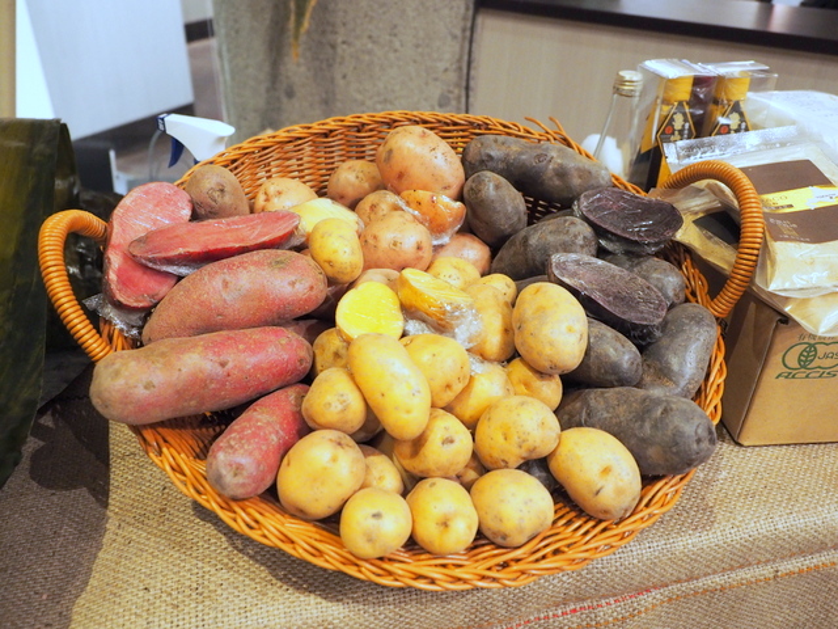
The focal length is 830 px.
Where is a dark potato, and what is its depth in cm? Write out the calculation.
Position in the image: (646, 426)
Endpoints: (563, 399), (714, 448)
Span in pixels = √((714 - 563)² + (448 - 399)²) = 159 px
Actual span ≈ 11.5 cm
Depth = focal length · actual span / span in pixels = 830 · 11.5 / 159 = 60.0 cm
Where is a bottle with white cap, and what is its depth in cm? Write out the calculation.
Position in the image: (621, 125)
Endpoints: (613, 172), (630, 70)
Span in pixels = √((630 - 613)² + (172 - 70)²) = 103 px
Actual span ≈ 11.2 cm
Depth = focal length · actual span / span in pixels = 830 · 11.2 / 103 = 90.3 cm
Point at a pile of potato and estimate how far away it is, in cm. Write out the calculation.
Position in the image: (420, 351)
Endpoints: (106, 288), (698, 378)
Span in pixels = √((698 - 106)² + (378 - 288)²) = 599 px
Actual span ≈ 45.3 cm
Depth = focal length · actual span / span in pixels = 830 · 45.3 / 599 = 62.8 cm
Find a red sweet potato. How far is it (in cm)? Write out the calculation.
Position in the image: (198, 374)
Endpoints: (91, 395), (310, 353)
Span in pixels = √((310 - 91)² + (395 - 353)²) = 223 px
Actual span ≈ 16.0 cm
Depth = focal length · actual span / span in pixels = 830 · 16.0 / 223 = 59.6 cm
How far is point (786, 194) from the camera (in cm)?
70.3
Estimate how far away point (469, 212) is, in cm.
77.7
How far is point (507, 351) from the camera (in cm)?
66.7
